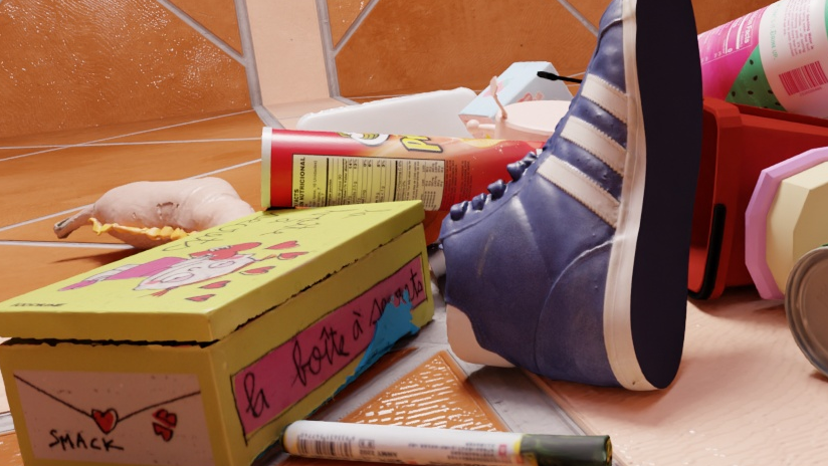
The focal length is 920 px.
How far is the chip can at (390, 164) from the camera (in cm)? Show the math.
Edge pixels: (261, 144), (538, 148)
Actual size across the line of sight ≈ 18.5 cm
Size in pixels = √((538 - 261)² + (148 - 144)²) = 277 px
Depth = focal length × actual size / size in pixels = 920 × 18.5 / 277 = 61.4 cm
